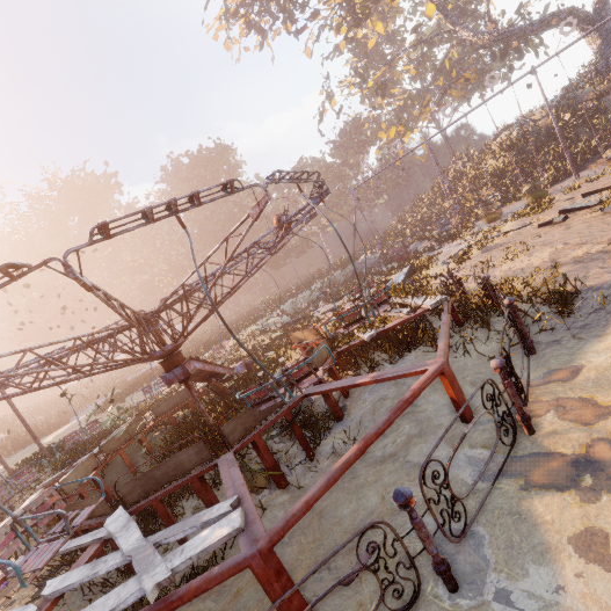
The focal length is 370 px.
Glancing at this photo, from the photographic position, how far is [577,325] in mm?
5683

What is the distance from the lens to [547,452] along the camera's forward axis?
3760 mm

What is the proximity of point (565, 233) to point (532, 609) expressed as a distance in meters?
10.4

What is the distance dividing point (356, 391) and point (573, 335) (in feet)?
12.7

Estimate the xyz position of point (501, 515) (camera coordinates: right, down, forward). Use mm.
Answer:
(1820, 1951, 3323)

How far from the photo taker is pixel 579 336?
5.45 m

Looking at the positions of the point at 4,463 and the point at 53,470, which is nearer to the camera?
the point at 53,470

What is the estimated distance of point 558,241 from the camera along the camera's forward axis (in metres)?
9.82

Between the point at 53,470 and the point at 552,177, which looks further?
the point at 552,177

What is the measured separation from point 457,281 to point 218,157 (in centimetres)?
6037

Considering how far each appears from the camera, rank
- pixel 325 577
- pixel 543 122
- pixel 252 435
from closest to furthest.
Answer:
pixel 325 577 < pixel 252 435 < pixel 543 122

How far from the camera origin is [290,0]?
26.4 m

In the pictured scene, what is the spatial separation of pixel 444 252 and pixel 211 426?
53.4ft

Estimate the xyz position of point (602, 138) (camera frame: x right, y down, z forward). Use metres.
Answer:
(17.79, -9.95, 22.49)

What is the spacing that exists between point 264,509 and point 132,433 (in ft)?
21.3

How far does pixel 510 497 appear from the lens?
3.47 metres

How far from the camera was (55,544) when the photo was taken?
3881 millimetres

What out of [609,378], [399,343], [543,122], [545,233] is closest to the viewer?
[609,378]

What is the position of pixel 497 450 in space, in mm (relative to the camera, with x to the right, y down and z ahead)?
(2205, 1664, 4136)

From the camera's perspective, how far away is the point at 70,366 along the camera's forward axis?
6175mm

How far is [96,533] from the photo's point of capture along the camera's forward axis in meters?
5.25

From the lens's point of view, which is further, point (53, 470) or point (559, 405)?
point (53, 470)

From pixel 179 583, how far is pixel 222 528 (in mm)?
2241
